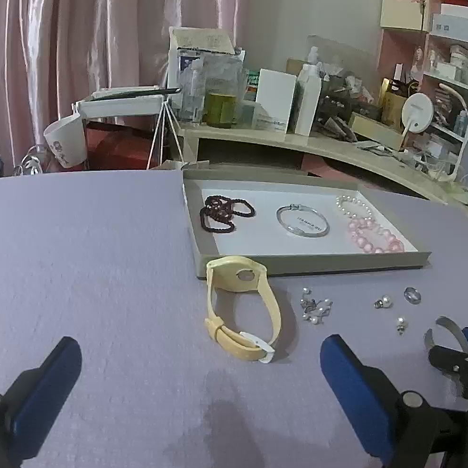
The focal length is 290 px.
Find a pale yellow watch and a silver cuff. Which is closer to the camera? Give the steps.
Pale yellow watch: pixel (235, 273), depth ≈ 22.9 cm
Silver cuff: pixel (296, 231), depth ≈ 32.9 cm
Compare the depths: 22.9 < 32.9
Closer to the camera: pale yellow watch
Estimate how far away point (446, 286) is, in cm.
27.8
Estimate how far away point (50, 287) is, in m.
0.233
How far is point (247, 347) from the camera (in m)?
0.189
